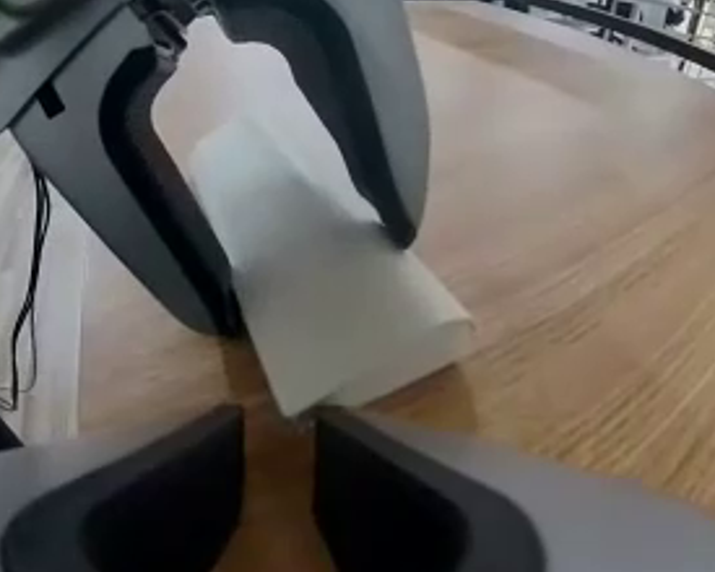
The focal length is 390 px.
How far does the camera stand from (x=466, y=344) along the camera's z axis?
0.425 feet

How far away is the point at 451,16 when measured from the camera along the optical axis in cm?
61.0

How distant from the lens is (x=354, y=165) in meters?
0.14

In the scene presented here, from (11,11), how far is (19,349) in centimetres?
118.3

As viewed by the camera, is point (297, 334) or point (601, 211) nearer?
point (297, 334)

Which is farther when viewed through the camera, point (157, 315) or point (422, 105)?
point (157, 315)

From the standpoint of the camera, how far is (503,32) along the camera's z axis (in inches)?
21.00

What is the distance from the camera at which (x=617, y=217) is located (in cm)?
20.4

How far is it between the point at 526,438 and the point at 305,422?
6.8 centimetres

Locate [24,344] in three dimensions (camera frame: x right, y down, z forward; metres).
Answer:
(-0.916, 0.205, 0.868)

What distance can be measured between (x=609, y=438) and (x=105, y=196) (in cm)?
17.9

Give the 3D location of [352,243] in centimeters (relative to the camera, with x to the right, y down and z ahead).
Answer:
(-0.2, -1.4, 13.3)

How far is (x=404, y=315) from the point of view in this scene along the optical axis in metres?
0.11

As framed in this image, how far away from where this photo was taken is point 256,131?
0.19 meters

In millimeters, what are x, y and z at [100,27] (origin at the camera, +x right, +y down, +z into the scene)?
(-72, -73, 80)

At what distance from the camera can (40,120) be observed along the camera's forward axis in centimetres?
8.6

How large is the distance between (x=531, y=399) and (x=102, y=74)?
170 mm

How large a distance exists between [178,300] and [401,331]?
7.2 cm

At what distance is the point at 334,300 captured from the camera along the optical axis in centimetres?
11.9

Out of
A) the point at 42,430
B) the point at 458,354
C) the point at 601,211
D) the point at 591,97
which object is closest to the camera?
the point at 458,354

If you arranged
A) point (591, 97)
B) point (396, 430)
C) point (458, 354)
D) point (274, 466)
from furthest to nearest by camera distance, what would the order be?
point (591, 97)
point (458, 354)
point (274, 466)
point (396, 430)

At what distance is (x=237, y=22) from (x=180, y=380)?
0.408 ft
